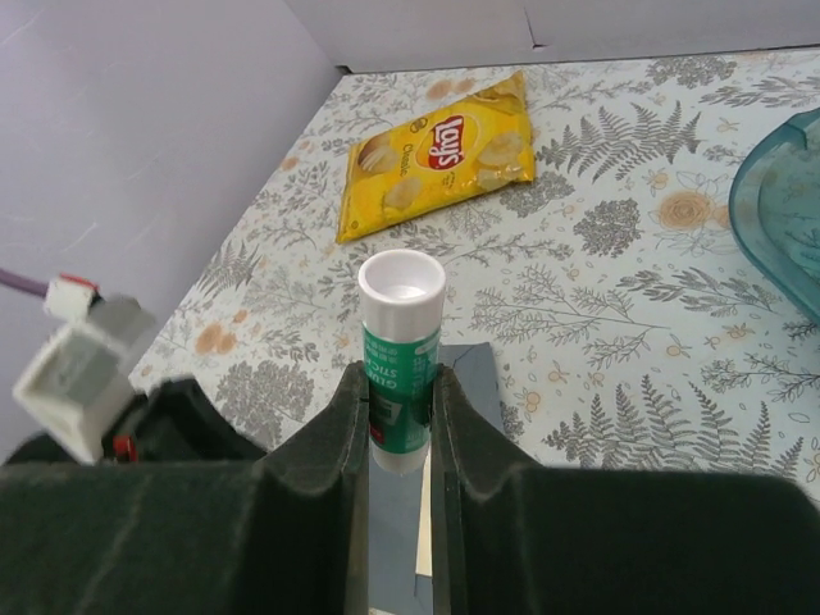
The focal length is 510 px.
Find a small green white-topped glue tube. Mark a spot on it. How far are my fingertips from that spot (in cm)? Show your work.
Where the fingertips would meet: pixel (405, 378), depth ≈ 14.9 cm
Small green white-topped glue tube: pixel (402, 282), depth ≈ 11.7 cm
Ahead = object depth - fingertip depth = 11.7 - 14.9 = -3.2 cm
Right of the fingertips ≈ 0.0 cm
Down from the fingertips ≈ -2.6 cm
Straight-line distance = √(ahead² + right² + down²) = √((-3.2)² + 0.0² + (-2.6)²) = 4.1 cm
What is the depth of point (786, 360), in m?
0.325
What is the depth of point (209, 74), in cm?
72.9
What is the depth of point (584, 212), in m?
0.461
